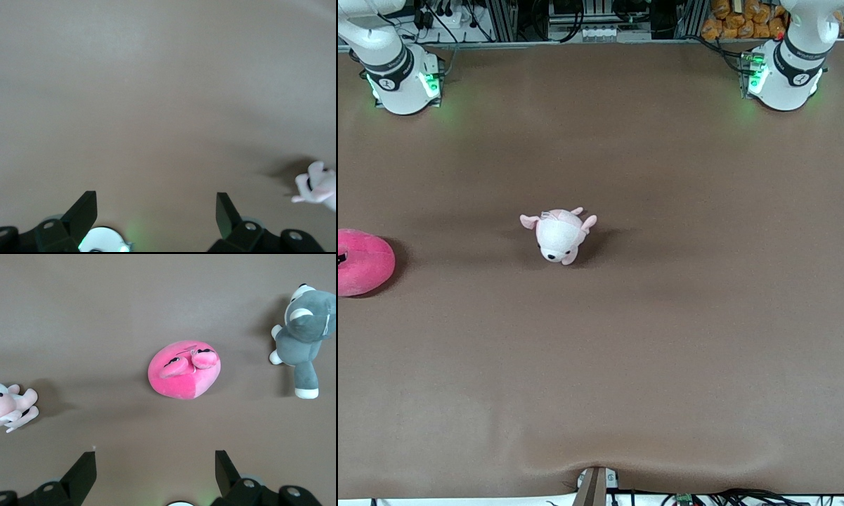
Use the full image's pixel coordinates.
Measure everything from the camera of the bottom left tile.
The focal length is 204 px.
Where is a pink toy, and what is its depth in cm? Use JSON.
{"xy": [185, 369], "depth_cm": 44.1}
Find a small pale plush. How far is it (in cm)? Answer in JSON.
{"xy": [16, 406], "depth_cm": 53.2}
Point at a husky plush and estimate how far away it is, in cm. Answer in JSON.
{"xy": [305, 338], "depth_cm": 47.0}
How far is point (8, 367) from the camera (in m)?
0.607
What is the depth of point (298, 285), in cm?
55.6
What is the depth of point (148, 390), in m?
0.617
